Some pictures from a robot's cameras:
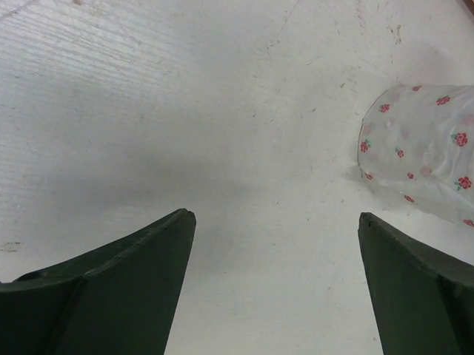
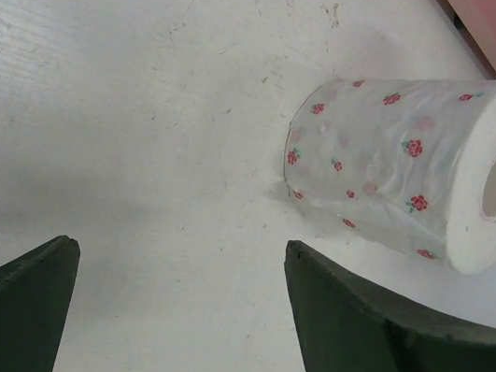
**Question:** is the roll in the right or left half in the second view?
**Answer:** right

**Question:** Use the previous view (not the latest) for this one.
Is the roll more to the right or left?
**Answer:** right

